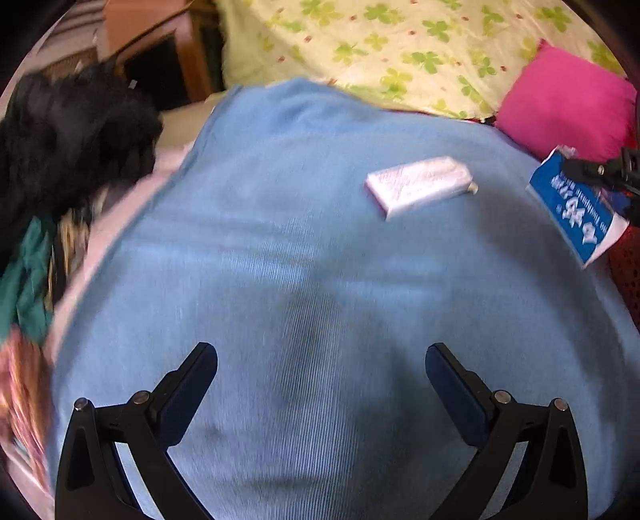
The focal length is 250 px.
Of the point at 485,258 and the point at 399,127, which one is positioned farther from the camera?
the point at 399,127

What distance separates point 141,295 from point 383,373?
0.20 metres

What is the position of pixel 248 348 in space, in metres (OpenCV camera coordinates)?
(-0.042, 0.044, 0.137)

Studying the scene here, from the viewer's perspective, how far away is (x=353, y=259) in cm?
17.7

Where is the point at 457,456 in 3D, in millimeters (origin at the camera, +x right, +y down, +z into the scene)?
(70, 93, 85)

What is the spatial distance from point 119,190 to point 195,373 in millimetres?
482

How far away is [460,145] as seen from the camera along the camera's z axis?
30.0 centimetres

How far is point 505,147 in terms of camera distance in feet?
1.08

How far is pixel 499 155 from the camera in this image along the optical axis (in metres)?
0.28

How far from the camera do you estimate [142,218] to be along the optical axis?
0.25 m

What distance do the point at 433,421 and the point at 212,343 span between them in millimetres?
136

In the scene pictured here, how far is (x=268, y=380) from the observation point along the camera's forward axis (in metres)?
0.12

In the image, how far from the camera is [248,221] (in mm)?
211

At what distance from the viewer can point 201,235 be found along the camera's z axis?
0.20 m

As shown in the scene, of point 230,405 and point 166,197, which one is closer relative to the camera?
point 230,405

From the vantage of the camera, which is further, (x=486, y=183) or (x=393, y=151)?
(x=393, y=151)

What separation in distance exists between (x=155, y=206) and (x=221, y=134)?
20.1 centimetres

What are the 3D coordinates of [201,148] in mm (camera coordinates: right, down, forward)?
(-212, -225, 361)

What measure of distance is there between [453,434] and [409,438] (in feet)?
0.08

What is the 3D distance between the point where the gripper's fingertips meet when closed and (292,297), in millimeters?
39

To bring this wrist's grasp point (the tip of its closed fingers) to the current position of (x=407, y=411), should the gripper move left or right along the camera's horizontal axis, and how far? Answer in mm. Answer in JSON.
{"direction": "right", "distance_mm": 45}

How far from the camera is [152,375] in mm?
125

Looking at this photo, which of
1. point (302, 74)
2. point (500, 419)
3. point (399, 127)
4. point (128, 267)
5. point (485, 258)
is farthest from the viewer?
point (302, 74)

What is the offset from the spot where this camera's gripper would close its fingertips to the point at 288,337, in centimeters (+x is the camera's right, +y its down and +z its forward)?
(-1.8, 0.2, 1.0)

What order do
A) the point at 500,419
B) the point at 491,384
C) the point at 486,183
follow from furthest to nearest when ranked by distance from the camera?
the point at 486,183 → the point at 491,384 → the point at 500,419

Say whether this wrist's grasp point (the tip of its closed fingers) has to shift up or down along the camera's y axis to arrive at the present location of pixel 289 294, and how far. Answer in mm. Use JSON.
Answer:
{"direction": "up", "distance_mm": 22}

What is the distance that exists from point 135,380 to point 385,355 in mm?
166
